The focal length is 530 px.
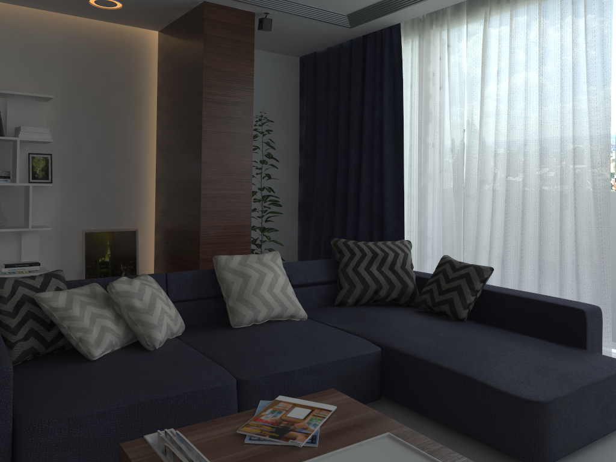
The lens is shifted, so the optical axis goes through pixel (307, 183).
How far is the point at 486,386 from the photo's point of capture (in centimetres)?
223

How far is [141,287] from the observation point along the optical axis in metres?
2.63

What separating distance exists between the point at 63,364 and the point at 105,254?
2657 mm

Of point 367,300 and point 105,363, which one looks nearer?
point 105,363

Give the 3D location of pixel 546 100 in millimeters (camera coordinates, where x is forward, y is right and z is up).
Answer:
(3602, 1617, 565)

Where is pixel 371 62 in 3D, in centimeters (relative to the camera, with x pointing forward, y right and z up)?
(498, 59, 113)

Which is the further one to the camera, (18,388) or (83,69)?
(83,69)

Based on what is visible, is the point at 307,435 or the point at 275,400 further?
the point at 275,400

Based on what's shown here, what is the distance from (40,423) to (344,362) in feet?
4.32

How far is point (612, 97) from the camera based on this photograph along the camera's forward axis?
3373mm

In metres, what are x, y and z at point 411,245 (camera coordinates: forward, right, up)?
(3.82, 0.74, -0.45)

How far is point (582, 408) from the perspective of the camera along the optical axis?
2.22 meters

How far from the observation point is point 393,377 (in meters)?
2.69

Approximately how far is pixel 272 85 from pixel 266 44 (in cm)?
48

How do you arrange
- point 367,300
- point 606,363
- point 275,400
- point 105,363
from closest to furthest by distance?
point 275,400, point 105,363, point 606,363, point 367,300

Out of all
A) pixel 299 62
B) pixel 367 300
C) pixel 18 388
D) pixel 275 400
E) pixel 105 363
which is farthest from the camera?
pixel 299 62

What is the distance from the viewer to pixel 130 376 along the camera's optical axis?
2.18 m

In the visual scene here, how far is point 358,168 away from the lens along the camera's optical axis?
16.8 feet

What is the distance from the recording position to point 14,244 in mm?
4435

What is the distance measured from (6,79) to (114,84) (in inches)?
34.4

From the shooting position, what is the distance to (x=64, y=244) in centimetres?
466

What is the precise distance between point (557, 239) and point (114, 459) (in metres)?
2.96

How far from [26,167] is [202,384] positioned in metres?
3.18
